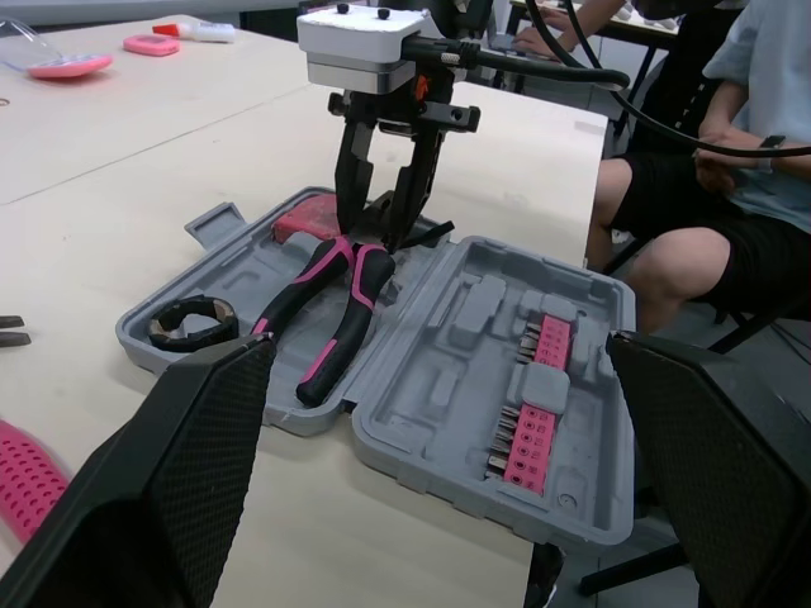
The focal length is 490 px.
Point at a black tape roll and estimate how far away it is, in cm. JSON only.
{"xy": [167, 319], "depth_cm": 25.8}
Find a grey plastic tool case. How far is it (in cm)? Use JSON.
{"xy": [435, 373], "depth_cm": 25.4}
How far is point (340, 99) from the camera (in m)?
0.27
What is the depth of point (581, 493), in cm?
20.8
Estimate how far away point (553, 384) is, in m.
0.25
